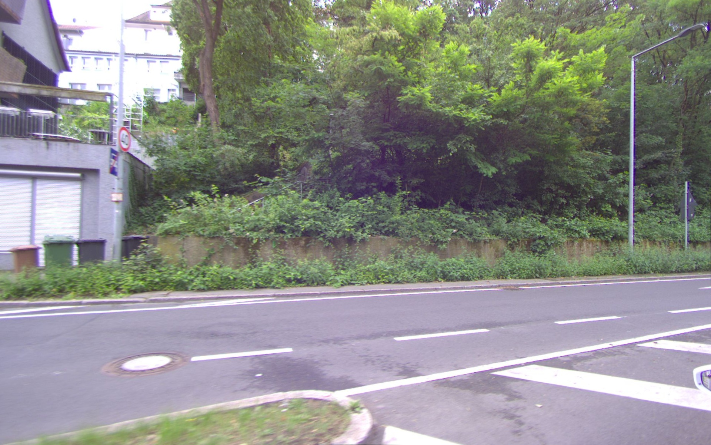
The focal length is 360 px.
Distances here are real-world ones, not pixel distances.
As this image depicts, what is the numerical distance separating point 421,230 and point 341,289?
4526mm

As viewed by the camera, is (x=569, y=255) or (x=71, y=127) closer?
(x=569, y=255)

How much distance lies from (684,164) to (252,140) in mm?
20688

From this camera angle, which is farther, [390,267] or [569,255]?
[569,255]

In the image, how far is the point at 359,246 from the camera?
10.8 metres

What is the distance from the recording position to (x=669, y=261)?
14.0 m

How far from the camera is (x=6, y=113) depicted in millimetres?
11078

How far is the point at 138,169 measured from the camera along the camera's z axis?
1414 cm

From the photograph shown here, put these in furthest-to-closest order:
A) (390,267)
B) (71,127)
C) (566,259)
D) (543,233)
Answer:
(71,127) > (566,259) > (543,233) > (390,267)

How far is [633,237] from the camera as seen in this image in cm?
1531

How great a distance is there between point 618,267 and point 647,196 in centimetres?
802

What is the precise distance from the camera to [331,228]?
10.7m

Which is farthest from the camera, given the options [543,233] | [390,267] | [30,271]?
[543,233]

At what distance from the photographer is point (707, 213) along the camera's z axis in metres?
17.4

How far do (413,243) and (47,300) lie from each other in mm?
9087

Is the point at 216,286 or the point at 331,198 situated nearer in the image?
the point at 216,286

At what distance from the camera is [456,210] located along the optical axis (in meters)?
13.8

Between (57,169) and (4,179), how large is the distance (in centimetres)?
139

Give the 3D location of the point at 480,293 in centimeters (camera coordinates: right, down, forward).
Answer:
(297, 158, 884)

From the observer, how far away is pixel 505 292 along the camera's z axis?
8968 millimetres

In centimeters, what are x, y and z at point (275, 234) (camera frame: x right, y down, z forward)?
(-228, 25, 1002)

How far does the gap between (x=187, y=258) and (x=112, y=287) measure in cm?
165

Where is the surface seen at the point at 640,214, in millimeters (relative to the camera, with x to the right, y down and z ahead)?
(13585, -503, 17523)
